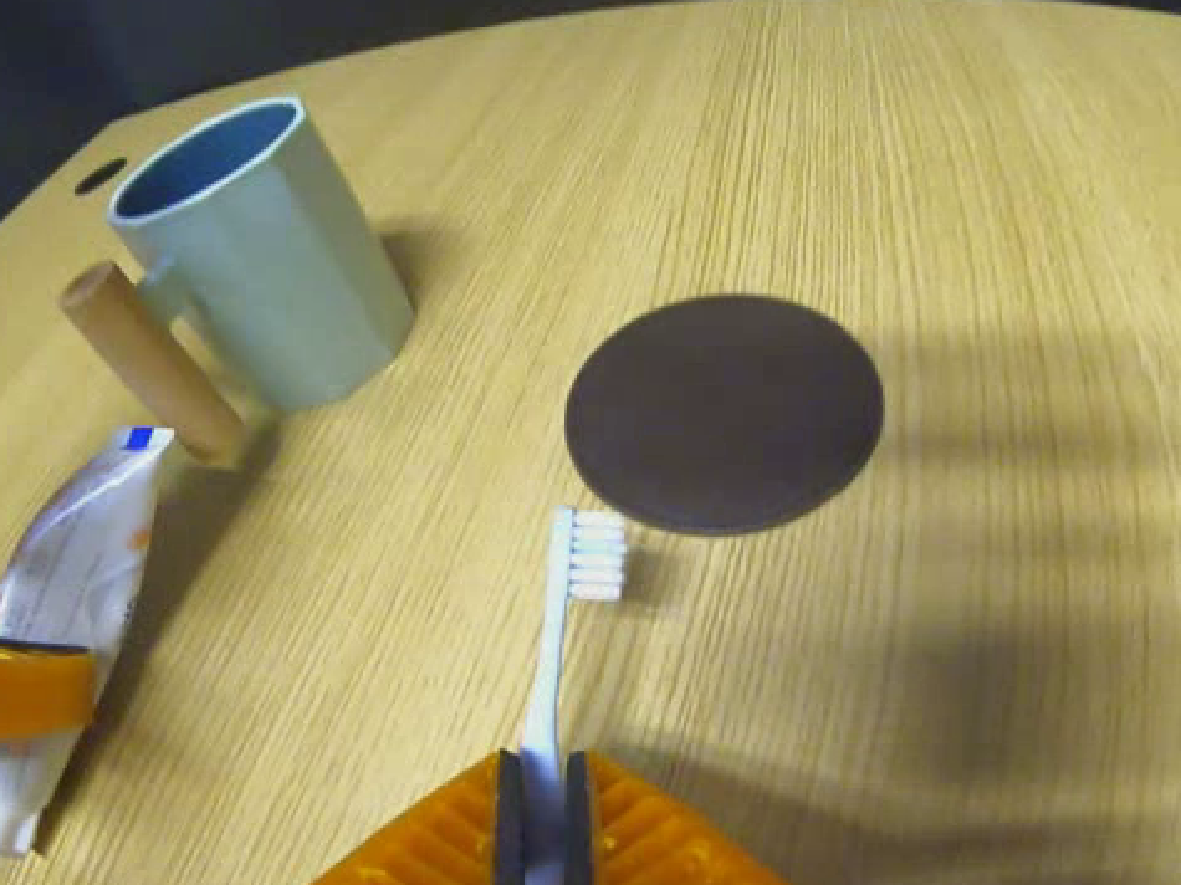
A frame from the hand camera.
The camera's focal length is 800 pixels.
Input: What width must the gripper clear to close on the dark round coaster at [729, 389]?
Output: 9.0 cm
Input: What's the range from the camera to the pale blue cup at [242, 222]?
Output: 21.2 cm
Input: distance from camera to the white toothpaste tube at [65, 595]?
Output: 18.3 cm
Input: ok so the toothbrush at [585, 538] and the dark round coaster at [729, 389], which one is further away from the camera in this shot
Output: the dark round coaster
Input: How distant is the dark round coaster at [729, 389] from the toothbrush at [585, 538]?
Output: 7.6 cm
